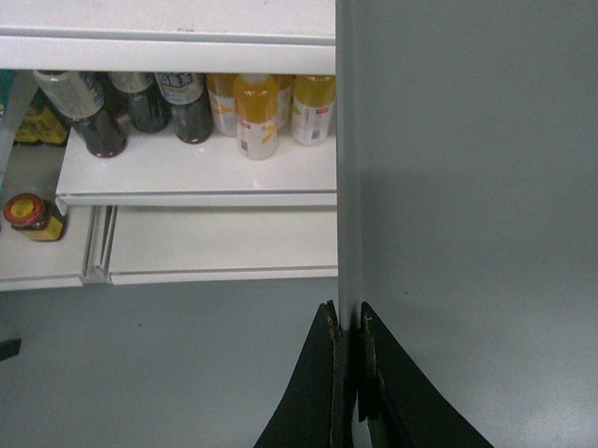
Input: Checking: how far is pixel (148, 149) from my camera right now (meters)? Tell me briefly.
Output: Maybe 0.635 meters.
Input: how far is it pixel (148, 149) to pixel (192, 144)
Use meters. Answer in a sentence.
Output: I'd say 0.073 meters.
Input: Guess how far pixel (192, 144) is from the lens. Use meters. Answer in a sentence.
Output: I'd say 0.644 meters.
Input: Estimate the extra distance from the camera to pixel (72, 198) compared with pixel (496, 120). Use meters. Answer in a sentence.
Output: It's 0.469 meters deeper.
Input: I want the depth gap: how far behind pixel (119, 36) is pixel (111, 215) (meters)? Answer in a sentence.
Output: My estimate is 0.477 meters.
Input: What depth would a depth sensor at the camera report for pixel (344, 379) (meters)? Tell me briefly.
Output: Somewhere near 0.081 meters.
